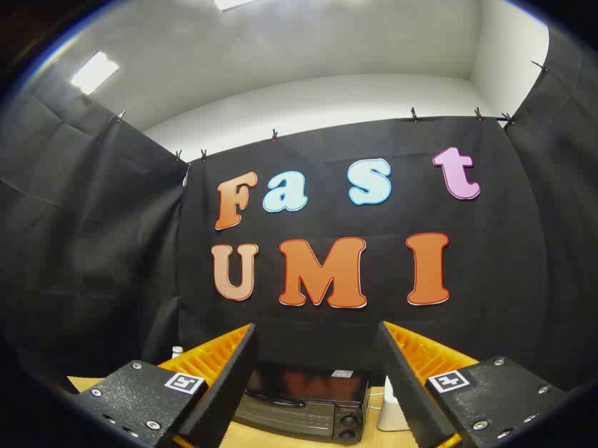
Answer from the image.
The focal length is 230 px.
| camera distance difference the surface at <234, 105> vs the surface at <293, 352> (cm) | 163 |
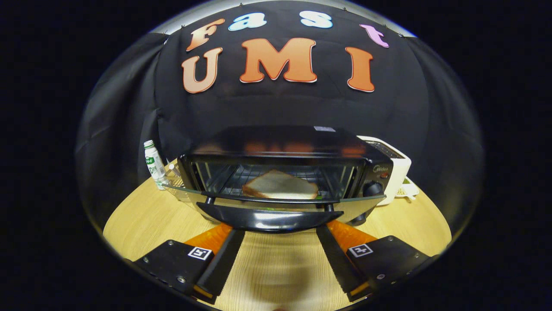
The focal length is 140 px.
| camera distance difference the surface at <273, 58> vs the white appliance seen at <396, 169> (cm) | 23 |
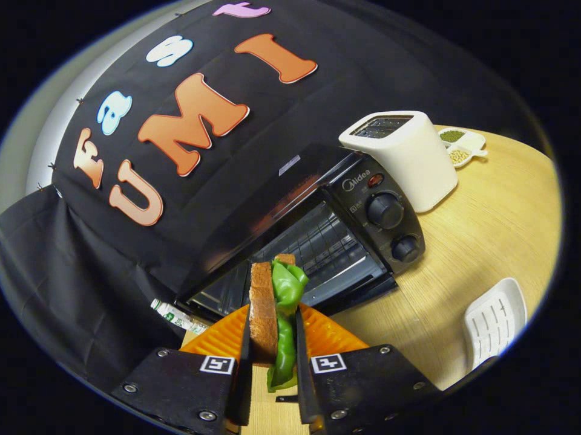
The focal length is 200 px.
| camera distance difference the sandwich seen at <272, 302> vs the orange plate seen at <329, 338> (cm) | 3 |
